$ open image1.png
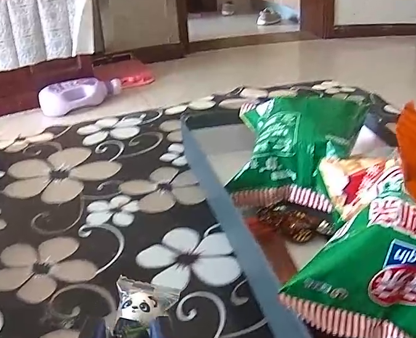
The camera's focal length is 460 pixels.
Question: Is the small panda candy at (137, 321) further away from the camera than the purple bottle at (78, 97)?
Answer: no

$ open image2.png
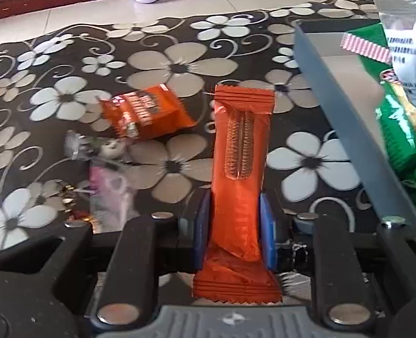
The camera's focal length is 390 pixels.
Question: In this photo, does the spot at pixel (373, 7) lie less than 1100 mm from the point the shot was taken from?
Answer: yes

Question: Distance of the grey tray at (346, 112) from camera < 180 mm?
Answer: no

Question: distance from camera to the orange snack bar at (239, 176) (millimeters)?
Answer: about 154 mm

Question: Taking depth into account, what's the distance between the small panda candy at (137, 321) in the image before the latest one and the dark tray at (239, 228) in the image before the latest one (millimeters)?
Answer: about 139 mm

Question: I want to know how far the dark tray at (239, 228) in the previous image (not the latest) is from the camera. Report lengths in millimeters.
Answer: about 281 mm

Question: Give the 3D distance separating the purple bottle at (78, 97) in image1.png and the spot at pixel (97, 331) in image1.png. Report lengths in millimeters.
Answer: about 1686 mm

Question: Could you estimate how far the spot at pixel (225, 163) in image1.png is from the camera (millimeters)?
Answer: about 412 mm

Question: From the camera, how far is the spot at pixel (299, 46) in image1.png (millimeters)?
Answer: about 2557 mm

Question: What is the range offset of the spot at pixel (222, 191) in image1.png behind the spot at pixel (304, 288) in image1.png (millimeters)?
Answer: about 97 mm

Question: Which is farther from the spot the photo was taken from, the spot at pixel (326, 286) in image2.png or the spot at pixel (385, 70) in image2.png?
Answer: the spot at pixel (385, 70) in image2.png

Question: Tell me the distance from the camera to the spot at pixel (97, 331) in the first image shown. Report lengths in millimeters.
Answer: about 121 mm

